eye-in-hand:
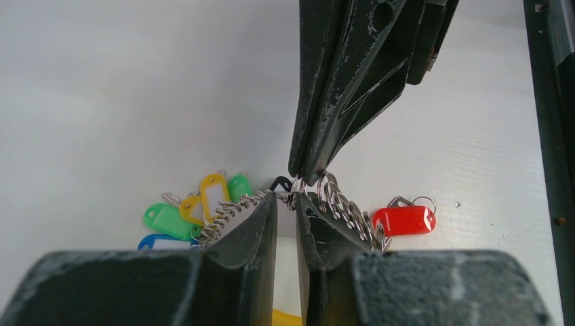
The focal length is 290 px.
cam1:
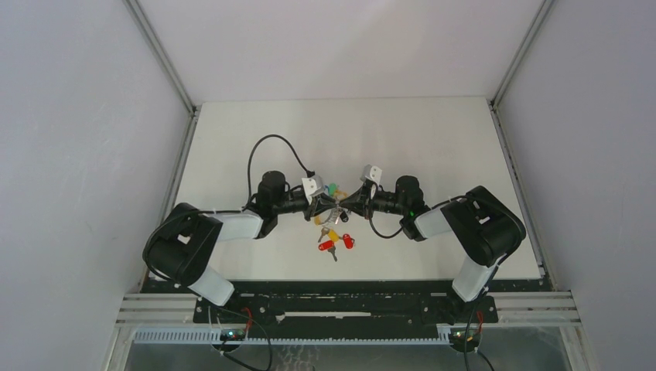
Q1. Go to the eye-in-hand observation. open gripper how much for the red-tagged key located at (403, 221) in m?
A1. 0.032 m.

